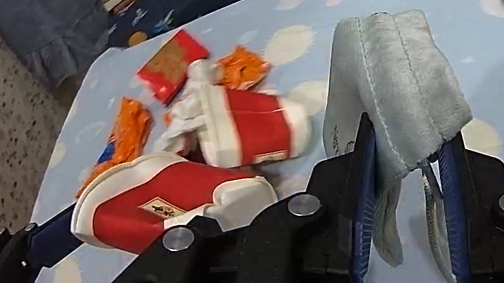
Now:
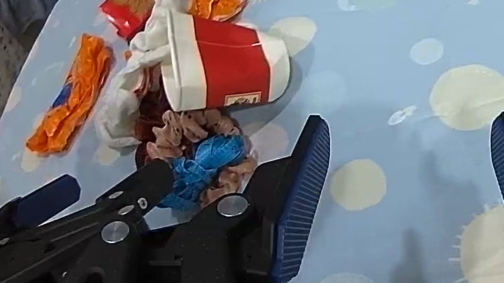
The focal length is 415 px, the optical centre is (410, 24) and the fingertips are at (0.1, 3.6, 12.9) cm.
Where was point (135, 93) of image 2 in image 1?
[178, 154]
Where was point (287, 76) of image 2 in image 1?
[308, 135]
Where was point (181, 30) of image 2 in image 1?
[215, 102]
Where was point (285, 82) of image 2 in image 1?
[306, 140]
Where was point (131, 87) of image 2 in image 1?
[174, 149]
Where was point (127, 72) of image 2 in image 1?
[170, 137]
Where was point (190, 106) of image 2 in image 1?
[227, 165]
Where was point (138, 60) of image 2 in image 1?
[180, 127]
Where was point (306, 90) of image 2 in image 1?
[324, 143]
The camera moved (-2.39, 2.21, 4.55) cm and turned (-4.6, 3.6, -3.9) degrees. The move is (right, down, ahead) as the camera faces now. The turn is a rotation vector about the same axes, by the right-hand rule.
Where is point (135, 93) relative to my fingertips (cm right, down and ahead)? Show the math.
Same point in image 1: (178, 154)
Lens distortion: too large to triangulate
Estimated depth: about 23.4 cm
Right of the camera: about -18.7 cm
Down from the camera: about 4.7 cm
Offset = (right, down, depth) - fingertips = (-18.7, 4.7, 23.4) - (0.1, 3.6, 12.9) = (-18.8, 1.1, 10.5) cm
Is that point where the fingertips would close? no
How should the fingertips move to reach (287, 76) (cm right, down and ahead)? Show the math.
Same point in image 1: (308, 135)
Lens distortion: too large to triangulate
Estimated depth: about 27.9 cm
Right of the camera: about -8.6 cm
Down from the camera: about 3.7 cm
Offset = (right, down, depth) - fingertips = (-8.6, 3.7, 27.9) - (0.1, 3.6, 12.9) = (-8.7, 0.1, 15.0) cm
Is that point where the fingertips would close? no
